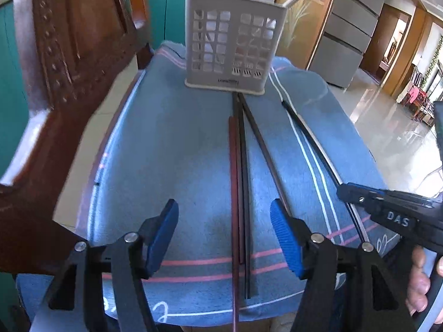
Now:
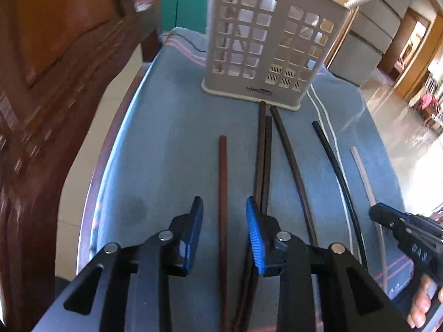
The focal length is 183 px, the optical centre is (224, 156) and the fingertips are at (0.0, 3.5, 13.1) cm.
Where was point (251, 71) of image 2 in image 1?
[220, 66]
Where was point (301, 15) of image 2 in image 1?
[250, 19]
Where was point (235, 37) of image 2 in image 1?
[205, 42]
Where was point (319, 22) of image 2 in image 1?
[264, 22]
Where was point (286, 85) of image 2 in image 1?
[248, 75]
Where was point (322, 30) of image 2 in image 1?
[267, 27]
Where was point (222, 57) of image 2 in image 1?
[198, 58]
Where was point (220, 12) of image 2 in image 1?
[193, 26]
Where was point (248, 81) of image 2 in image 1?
[219, 75]
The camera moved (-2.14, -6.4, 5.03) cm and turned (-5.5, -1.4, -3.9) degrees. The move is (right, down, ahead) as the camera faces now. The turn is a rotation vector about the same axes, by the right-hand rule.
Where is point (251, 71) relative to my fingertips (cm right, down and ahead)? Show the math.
Match in image 1: (220, 66)
Lens distortion: too large to triangulate
Estimated depth ≈ 19.2 cm
Right of the camera ≈ 3.2 cm
Down from the camera ≈ -9.9 cm
From the fingertips = (right, down, depth) − fingertips = (3.2, -9.9, 19.2) − (0.0, 3.5, 13.1) = (3.2, -13.4, 6.1) cm
Is that point where the fingertips would close? no
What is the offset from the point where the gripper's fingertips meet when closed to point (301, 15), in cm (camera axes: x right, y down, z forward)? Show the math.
Match in image 1: (250, 19)
Lens distortion: too large to triangulate
Estimated depth ≈ 12.2 cm
Right of the camera ≈ 7.3 cm
Down from the camera ≈ -13.5 cm
From the fingertips = (right, down, depth) − fingertips = (7.3, -13.5, 12.2) − (0.0, 3.5, 13.1) = (7.3, -17.0, -0.9) cm
Is that point where the fingertips would close? no
